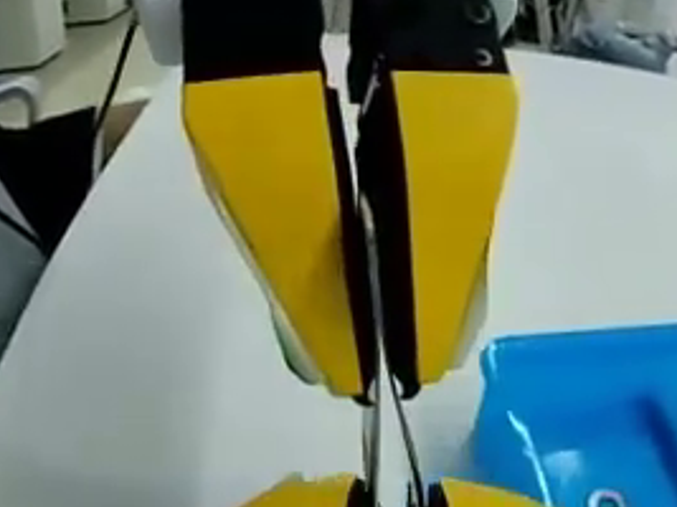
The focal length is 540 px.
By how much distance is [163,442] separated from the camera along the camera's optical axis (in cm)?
22.3

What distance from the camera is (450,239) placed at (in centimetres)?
7.5

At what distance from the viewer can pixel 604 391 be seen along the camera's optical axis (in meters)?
0.233

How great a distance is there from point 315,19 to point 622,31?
7.948 ft

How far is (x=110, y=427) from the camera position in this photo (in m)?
0.226

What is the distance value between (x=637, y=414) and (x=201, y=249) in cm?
27.2

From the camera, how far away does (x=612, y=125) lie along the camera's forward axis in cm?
55.4

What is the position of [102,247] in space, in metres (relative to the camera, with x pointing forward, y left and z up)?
(0.330, 0.155, 0.003)

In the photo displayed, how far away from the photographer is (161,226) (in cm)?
35.1

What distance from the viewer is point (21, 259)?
11.82 inches

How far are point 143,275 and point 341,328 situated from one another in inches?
10.49

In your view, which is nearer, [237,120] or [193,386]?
[237,120]

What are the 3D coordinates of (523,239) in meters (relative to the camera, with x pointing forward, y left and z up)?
(0.359, -0.129, 0.010)

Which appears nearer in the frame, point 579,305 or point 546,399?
point 546,399

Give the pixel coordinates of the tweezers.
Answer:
(373, 437)

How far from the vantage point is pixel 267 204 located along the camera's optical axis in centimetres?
7.3

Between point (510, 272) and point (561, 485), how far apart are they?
155 mm

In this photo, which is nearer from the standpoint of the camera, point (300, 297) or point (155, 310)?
point (300, 297)
